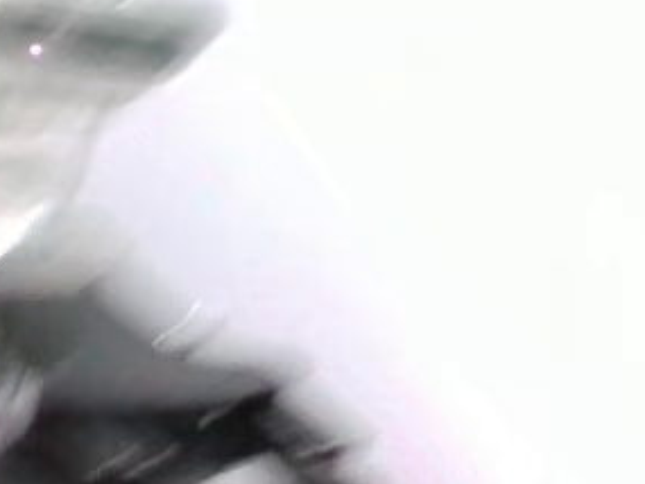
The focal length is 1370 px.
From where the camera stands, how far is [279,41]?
84.6cm

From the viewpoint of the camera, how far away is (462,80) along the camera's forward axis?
0.90 metres

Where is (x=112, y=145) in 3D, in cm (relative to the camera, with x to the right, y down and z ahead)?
(-12.9, -5.9, 83.1)

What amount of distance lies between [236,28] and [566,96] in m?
0.24

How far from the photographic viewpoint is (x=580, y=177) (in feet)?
3.15

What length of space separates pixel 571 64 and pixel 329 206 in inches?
7.57

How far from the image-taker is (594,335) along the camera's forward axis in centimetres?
98.9

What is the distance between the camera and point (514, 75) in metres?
0.91

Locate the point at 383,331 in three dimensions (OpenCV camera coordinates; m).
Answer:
(0.042, 0.061, 0.941)

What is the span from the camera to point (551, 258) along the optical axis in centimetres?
97.2

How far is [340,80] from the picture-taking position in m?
0.87

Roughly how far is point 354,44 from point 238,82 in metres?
0.08

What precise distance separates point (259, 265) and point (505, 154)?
18.6 centimetres

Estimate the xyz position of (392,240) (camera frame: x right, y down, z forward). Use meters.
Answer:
(0.047, -0.001, 0.921)

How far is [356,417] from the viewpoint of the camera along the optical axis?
0.95 metres

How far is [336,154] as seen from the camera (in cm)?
88.6
